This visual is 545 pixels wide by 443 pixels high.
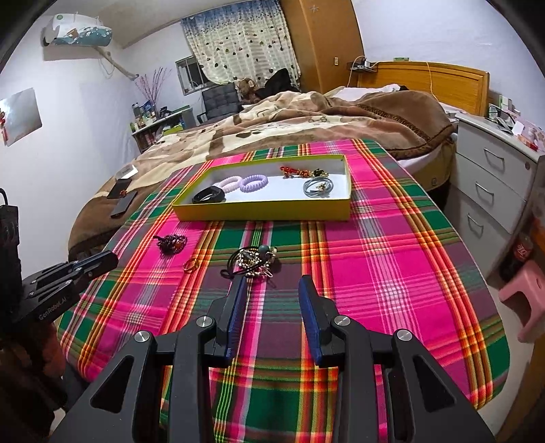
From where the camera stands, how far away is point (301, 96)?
128.4 cm

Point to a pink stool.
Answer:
(529, 279)

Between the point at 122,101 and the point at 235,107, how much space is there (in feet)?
4.897

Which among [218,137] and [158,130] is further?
[158,130]

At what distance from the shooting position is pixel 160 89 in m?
2.070

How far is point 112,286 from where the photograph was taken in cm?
24.5

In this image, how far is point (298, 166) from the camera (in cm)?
38.2

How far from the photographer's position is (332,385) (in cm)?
11.9

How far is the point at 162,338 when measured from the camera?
70mm

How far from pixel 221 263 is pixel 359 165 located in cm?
31.4

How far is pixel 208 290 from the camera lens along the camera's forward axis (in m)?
0.216

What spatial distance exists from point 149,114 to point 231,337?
9.974ft

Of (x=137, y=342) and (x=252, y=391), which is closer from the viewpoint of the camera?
(x=137, y=342)

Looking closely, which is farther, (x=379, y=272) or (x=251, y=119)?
(x=251, y=119)

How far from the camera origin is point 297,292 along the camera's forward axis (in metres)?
0.195

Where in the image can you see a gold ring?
(191, 264)

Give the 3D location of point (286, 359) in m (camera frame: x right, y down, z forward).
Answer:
(0.013, 0.104, 0.144)

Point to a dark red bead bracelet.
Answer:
(172, 243)

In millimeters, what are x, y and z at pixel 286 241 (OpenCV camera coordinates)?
(19, 16, 254)

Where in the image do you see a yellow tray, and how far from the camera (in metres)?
(266, 211), 0.283 metres
